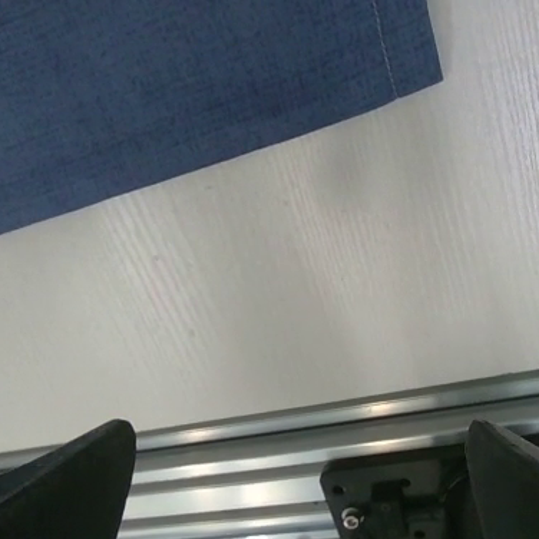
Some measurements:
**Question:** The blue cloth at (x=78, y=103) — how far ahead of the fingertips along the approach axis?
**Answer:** 17.4 centimeters

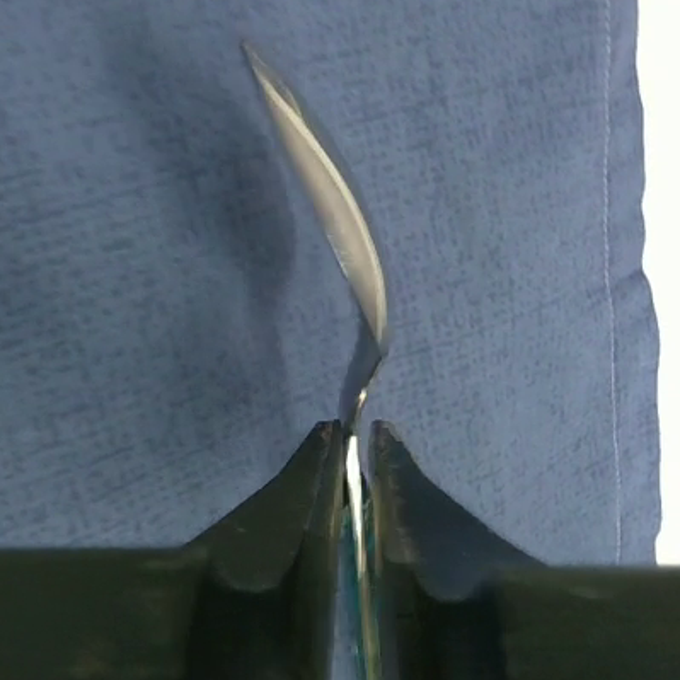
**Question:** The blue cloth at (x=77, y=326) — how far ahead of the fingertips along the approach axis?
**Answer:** 1.3 centimeters

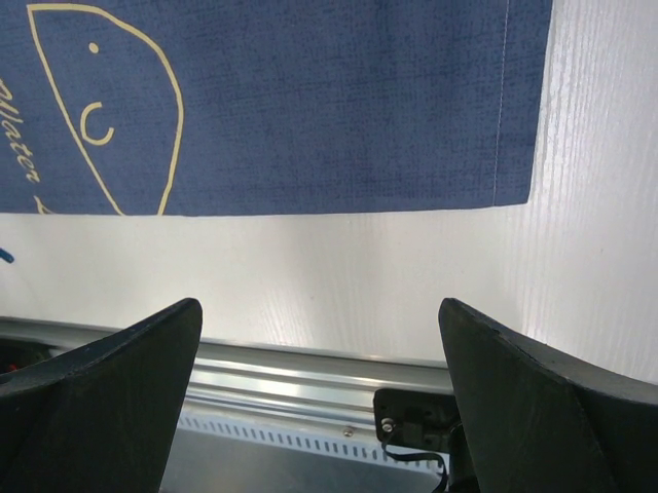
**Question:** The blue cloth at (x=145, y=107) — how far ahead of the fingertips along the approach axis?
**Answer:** 18.0 centimeters

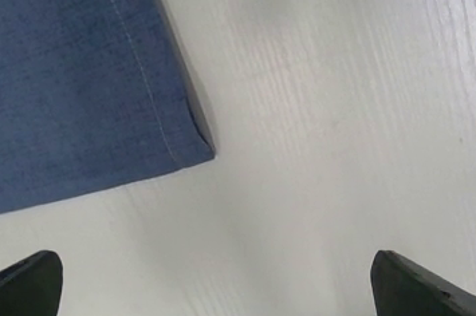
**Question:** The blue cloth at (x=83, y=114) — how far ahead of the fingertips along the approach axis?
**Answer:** 13.7 centimeters

